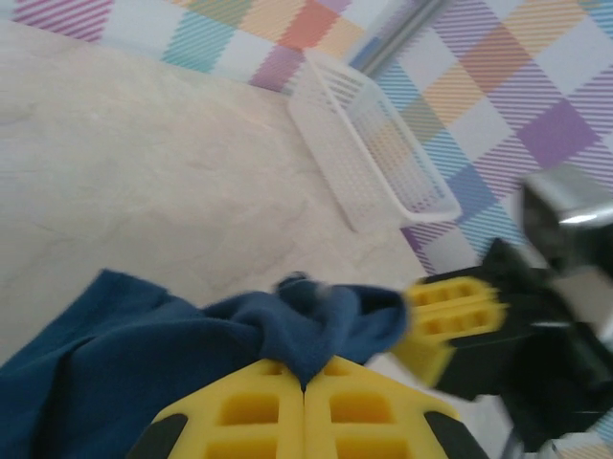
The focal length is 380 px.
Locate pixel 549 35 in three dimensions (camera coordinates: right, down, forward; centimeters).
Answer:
(41.0, -32.3, 61.5)

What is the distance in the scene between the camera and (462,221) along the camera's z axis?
2.408 feet

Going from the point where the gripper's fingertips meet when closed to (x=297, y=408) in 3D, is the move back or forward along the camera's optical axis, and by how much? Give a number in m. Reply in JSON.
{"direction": "back", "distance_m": 0.028}

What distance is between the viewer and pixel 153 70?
502 mm

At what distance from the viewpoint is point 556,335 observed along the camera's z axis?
18.2cm

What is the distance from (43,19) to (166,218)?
0.27m

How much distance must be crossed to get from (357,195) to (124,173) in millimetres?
337

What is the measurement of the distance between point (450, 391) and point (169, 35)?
534mm

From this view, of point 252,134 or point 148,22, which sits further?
point 252,134

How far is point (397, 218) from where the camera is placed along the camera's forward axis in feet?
1.77

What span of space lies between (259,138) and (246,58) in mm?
148

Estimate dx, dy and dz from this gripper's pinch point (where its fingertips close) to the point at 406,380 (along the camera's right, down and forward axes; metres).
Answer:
(0.139, 0.164, 0.404)

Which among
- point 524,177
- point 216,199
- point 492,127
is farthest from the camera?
point 492,127

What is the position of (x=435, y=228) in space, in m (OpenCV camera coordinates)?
(0.274, -0.005, 0.768)

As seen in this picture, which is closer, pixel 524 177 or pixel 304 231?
pixel 524 177

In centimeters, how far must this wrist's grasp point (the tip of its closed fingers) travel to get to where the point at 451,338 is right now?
11.9

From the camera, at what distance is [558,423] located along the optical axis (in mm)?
179

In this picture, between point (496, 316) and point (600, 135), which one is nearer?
point (496, 316)

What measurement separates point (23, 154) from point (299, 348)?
0.35 metres

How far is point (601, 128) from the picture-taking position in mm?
588

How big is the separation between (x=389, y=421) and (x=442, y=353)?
12.8cm

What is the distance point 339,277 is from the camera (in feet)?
1.73

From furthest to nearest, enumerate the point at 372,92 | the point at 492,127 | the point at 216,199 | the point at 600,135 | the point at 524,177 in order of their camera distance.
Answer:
the point at 372,92
the point at 492,127
the point at 600,135
the point at 216,199
the point at 524,177

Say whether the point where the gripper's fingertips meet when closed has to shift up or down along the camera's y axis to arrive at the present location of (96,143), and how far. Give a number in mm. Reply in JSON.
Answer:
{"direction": "up", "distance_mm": 123}

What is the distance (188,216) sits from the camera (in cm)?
40.7

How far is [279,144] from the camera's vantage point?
60.9 cm

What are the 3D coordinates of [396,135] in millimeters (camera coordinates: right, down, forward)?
(196, -198, 776)
